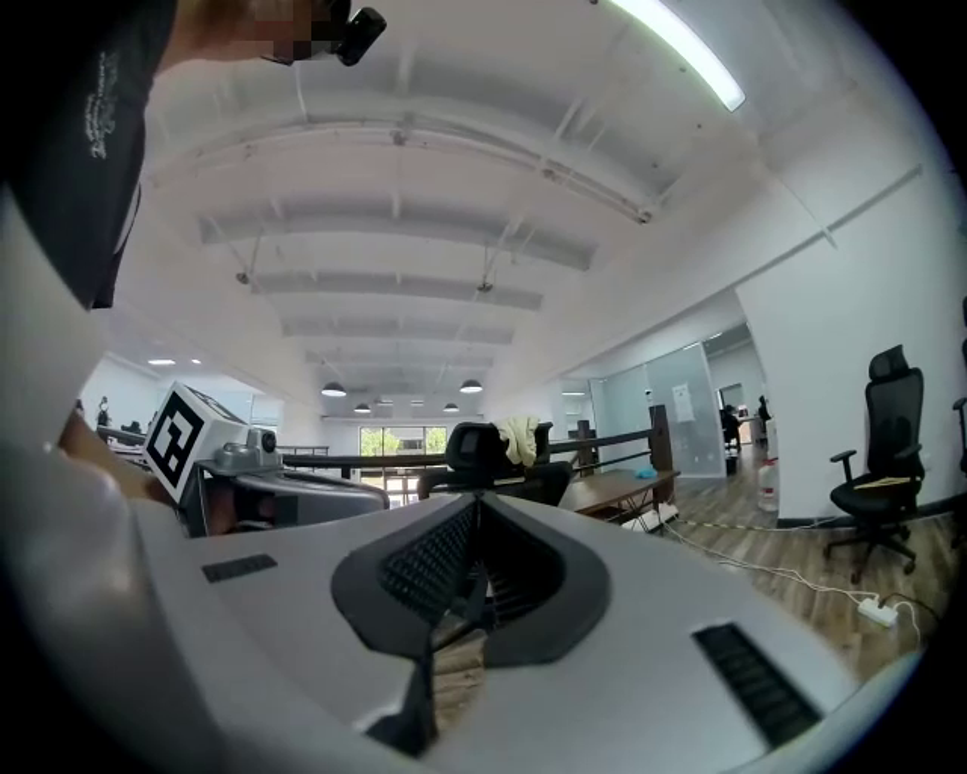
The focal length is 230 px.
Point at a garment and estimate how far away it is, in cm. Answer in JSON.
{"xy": [520, 437], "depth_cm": 52.4}
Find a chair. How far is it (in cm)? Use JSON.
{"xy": [470, 449], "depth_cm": 66.5}
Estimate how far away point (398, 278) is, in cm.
352.9
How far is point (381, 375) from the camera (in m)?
6.179
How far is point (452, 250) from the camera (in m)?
3.091
